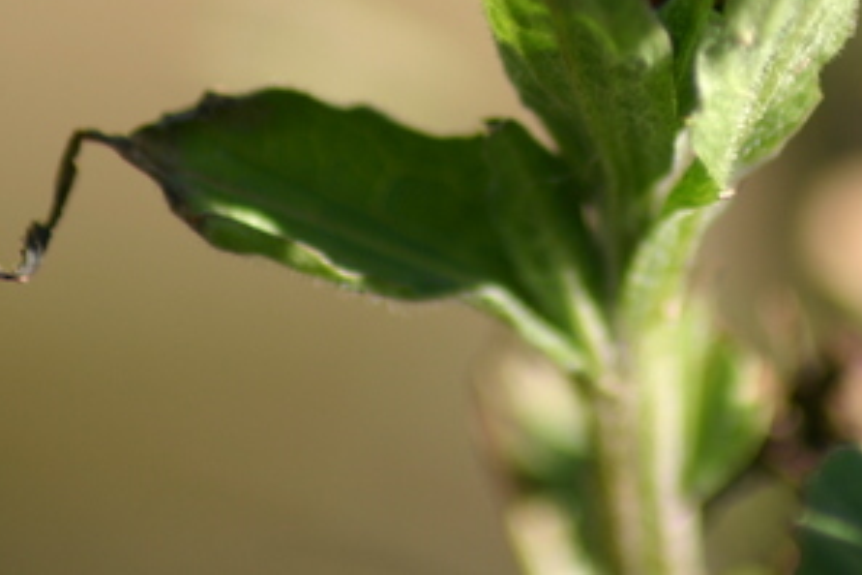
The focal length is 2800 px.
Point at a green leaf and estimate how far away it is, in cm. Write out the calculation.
Pixel: (355, 207)
Endpoints: (71, 143), (587, 259)
Size in pixels = √((587 - 71)² + (259 - 143)²) = 529 px
Physical size ≈ 2.3 cm
Depth = focal length × physical size / size in pixels = 2800 × 2.3 / 529 = 12.2 cm
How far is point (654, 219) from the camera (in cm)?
12.1
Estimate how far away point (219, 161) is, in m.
0.119
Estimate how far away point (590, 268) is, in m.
0.124
